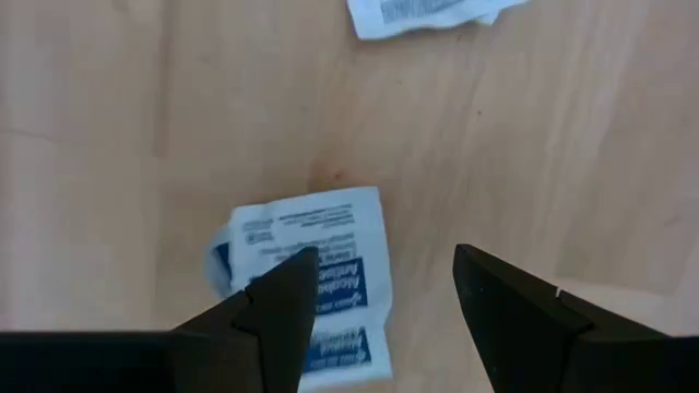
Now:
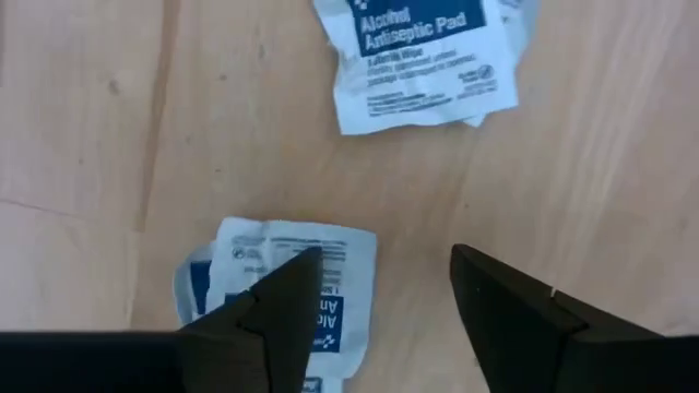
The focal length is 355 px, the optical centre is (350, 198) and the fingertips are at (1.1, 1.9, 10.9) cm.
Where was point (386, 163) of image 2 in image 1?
[400, 75]
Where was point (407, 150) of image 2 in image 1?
[422, 54]
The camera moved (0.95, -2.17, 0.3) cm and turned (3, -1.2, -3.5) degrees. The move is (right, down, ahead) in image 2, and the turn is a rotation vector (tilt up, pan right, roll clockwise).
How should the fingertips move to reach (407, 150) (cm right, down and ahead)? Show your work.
In image 1: (422, 54)
Lens distortion: small
With the camera's turn undone = (422, 54) rotated by (-3, 1.2, 3.5) degrees = (436, 79)
Disparity in y = 79 - 150 = -71 px
Pixels from centre = 79 - 198 = -119 px
Depth = (focal length * move down - pixels from centre * move ahead) / disparity = (355 * (-2.17) - (-119) * 0.3) / (-71) = (-770.35 - (-35.7)) / (-71) = -734.65 / (-71) = 10.3 cm
Right of the camera = (x - centre x) * depth / focal length = (407 - 350) * 10.3 / 355 = 1.7 cm
Down from the camera = (y - centre y) * depth / focal length = (150 - 198) * 10.3 / 355 = -1.4 cm
From the fingertips = (right, down, depth) - fingertips = (1.7, -1.4, 10.3) - (1.1, 1.9, 10.9) = (0.6, -3.3, -0.6) cm
Between the fingers? no
